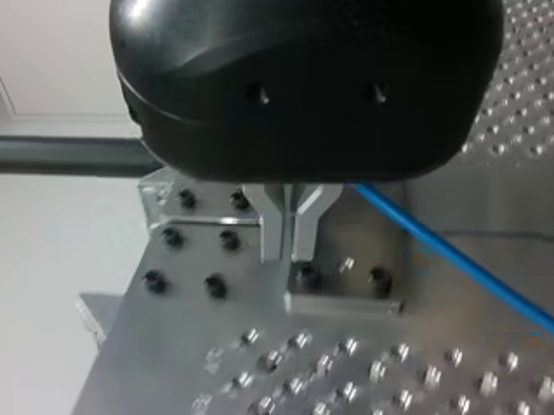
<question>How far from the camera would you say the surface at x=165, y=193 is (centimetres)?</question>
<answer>32.4</answer>
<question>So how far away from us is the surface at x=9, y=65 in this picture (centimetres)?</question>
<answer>158.3</answer>
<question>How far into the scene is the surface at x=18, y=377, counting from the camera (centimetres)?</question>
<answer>100.2</answer>
